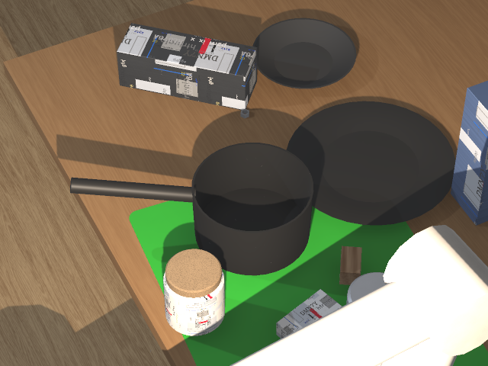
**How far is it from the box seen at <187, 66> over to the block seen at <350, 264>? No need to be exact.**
0.4 m

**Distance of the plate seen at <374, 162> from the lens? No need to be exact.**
2.2 m

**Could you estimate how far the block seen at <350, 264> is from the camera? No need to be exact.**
2.0 m

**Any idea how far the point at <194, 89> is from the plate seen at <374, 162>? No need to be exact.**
0.3 m

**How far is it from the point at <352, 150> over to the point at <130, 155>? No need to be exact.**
0.3 m

